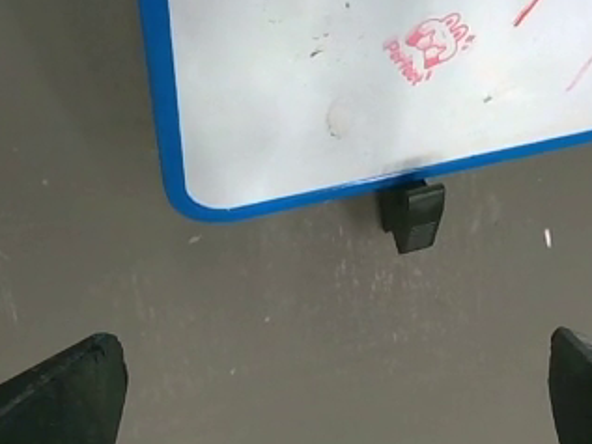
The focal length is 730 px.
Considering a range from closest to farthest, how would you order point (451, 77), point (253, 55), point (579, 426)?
point (579, 426) → point (253, 55) → point (451, 77)

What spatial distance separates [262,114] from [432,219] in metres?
0.074

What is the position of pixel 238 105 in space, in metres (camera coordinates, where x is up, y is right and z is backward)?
(0.030, -0.015, -0.193)

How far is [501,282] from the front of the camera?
0.954ft

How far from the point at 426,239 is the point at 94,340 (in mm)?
139

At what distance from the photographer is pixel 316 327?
0.273m

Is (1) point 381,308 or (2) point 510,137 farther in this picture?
(1) point 381,308

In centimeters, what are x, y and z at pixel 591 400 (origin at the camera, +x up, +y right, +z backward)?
(-3.0, 5.0, -11.9)

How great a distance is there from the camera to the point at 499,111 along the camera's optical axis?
23.0 centimetres

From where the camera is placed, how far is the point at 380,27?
7.35 inches

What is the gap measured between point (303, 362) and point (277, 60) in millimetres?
129

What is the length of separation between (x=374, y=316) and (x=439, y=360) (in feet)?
0.120

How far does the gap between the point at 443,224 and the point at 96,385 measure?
0.175 m

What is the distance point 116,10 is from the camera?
232mm

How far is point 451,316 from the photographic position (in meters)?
0.288

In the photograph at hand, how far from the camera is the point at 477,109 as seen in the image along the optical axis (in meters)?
0.226

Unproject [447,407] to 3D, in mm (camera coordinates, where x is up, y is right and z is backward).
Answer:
(-77, 63, -296)

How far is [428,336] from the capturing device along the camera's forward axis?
0.287 m

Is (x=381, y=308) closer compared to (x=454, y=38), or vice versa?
(x=454, y=38)

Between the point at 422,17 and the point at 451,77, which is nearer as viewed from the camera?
the point at 422,17

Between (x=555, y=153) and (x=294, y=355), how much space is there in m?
0.130

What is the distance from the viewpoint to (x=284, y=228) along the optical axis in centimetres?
26.1

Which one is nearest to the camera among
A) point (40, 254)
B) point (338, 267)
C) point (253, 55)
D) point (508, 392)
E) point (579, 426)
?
point (579, 426)
